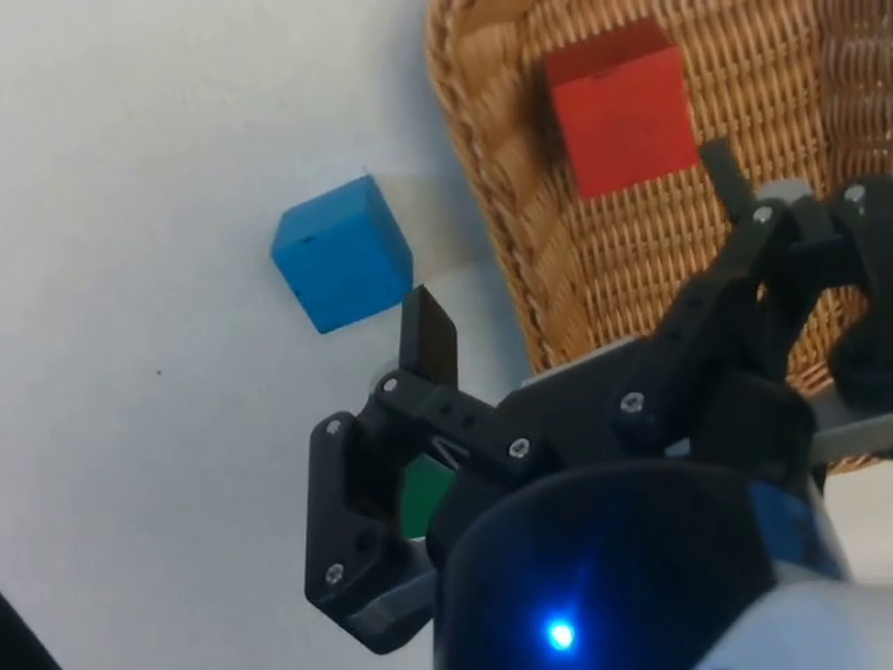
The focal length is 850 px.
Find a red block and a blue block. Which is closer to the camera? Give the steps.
Red block: at (620, 106), depth ~ 33.3 cm
Blue block: at (341, 253), depth ~ 38.7 cm
Depths: 33.3 < 38.7
Answer: red block
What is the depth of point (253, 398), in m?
0.49
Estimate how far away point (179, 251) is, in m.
0.44
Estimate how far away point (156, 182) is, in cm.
41.9
